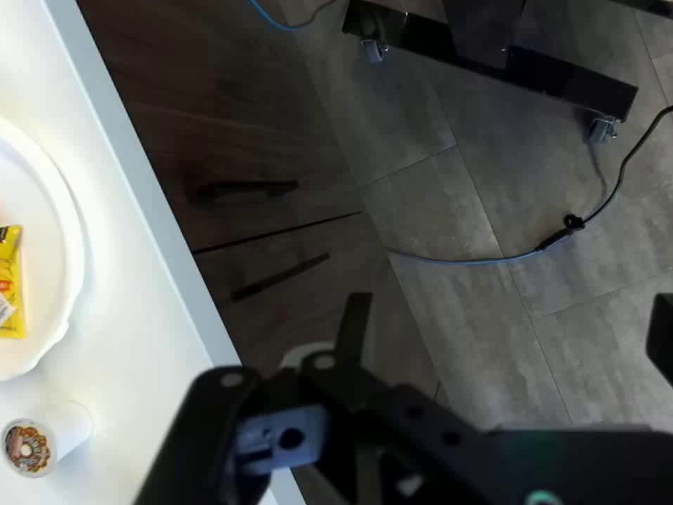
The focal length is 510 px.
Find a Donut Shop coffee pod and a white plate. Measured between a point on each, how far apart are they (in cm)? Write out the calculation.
Donut Shop coffee pod: at (43, 435), depth ≈ 39.3 cm
White plate: at (12, 167), depth ≈ 41.2 cm
Difference across the image ≈ 21.2 cm
Depth difference = 41.2 - 39.3 = 1.9 cm
Straight-line distance = √(difference across the image² + depth difference²) = √(21.2² + 1.9²) = 21.3 cm
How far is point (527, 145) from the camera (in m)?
1.188
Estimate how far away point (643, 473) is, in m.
0.086
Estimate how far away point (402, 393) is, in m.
0.097
